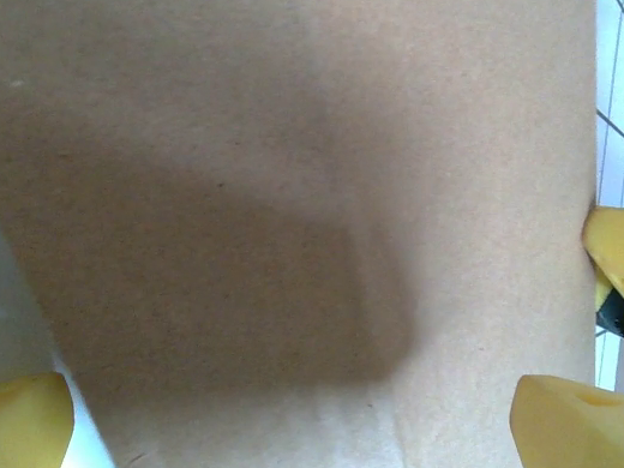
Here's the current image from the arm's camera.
Along the camera's viewing axis, pixel x=619, y=65 is 44.4 cm out.
Pixel x=618, y=217 appears at a camera distance of 19.8 cm.
The estimated depth of pixel x=202, y=367 from the camera is 9.0 cm.
The distance between the camera and pixel x=93, y=185 comes out to 7.4 cm.
The direct distance between pixel x=619, y=65 and pixel x=618, y=217 works out to 32.8 cm.
Measured from the camera, pixel x=84, y=114 is 7.2 cm away.
